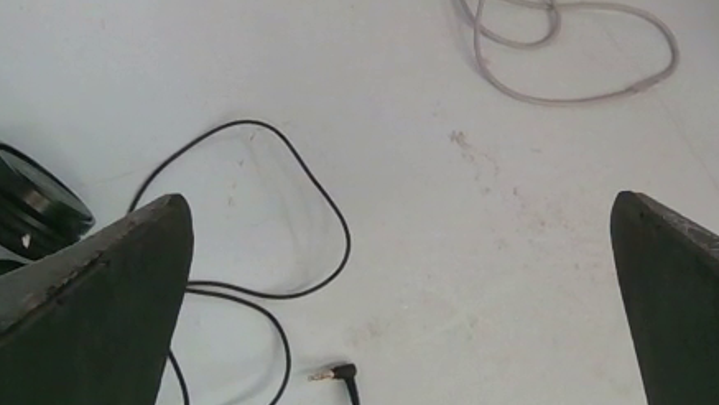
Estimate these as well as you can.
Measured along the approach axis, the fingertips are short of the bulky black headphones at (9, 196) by 4 in.
